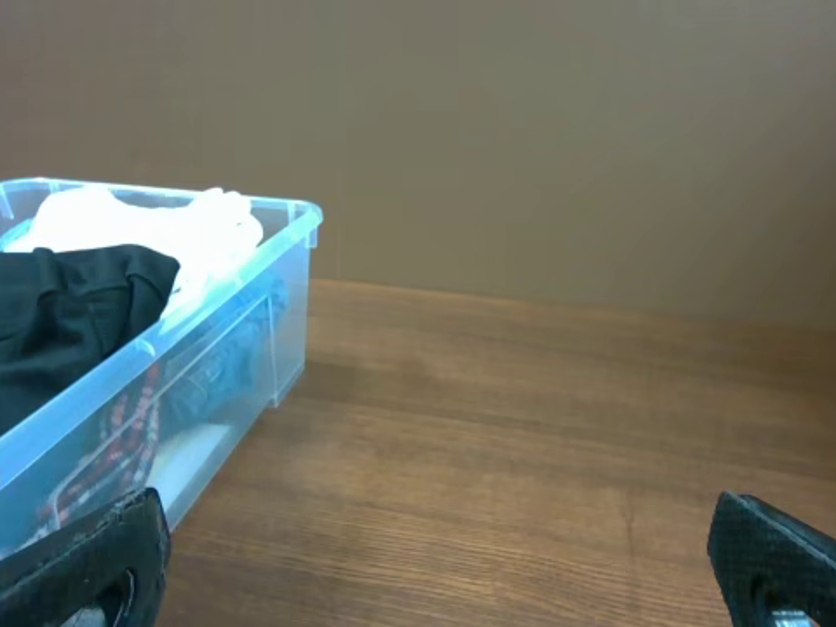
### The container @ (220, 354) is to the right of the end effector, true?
no

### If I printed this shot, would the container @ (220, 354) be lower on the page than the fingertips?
no

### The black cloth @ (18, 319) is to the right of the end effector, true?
no

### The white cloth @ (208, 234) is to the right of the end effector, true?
no

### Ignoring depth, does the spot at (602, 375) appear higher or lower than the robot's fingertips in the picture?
higher

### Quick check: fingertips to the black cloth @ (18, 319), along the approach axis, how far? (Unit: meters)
0.16

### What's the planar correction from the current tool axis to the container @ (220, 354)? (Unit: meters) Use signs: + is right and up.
(-0.14, -0.09)

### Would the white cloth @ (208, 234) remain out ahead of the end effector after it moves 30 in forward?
no

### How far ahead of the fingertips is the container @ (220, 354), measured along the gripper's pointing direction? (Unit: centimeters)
22

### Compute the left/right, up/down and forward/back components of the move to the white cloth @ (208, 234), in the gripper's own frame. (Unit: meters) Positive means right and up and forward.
(-0.18, -0.05, 0.31)

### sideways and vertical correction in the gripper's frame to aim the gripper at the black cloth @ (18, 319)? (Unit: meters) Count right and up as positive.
(-0.20, -0.04)

